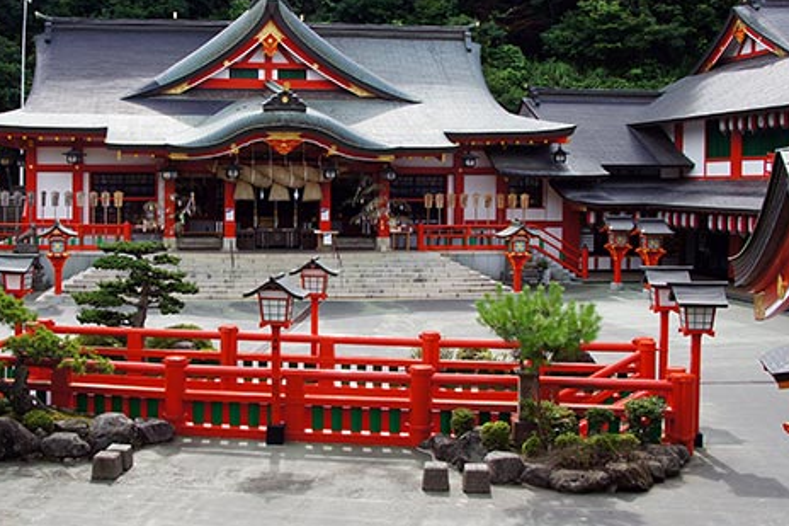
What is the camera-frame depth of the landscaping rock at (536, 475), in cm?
964.1
